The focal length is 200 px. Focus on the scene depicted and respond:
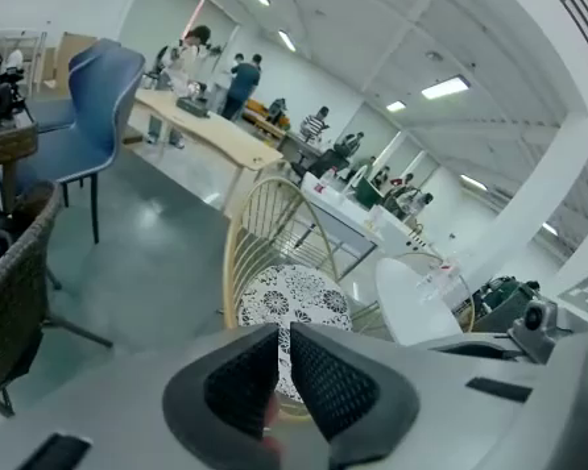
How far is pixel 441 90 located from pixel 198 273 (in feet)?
11.042

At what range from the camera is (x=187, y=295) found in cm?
85.8

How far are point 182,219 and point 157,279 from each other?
474 mm

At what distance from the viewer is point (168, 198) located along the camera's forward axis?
1.211 meters

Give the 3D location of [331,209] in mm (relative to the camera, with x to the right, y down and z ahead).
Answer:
(241, -159, 1254)

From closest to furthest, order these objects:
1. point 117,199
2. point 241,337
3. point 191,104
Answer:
point 241,337 < point 117,199 < point 191,104

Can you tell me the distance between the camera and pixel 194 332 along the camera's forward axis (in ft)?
2.483

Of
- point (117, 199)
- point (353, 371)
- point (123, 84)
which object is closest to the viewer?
point (353, 371)

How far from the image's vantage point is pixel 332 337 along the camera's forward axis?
0.089 metres

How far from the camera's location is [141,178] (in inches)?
46.94

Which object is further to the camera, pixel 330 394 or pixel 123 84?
pixel 123 84

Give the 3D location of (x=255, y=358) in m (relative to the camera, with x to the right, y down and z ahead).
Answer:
(-0.017, 0.056, 0.082)

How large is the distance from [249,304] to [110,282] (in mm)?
723

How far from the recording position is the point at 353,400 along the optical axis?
2.45 inches

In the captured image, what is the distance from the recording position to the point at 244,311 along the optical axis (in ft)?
1.410

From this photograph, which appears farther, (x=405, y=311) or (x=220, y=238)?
(x=220, y=238)

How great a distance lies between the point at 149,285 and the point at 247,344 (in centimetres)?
96.3

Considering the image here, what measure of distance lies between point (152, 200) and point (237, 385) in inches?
55.60

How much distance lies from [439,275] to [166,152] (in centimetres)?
271.3

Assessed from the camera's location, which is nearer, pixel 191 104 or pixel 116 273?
pixel 116 273

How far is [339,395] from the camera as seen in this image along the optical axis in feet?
0.230

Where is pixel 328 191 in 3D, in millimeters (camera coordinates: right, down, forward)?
(245, -303, 1357)

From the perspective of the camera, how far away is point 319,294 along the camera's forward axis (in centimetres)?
60.2
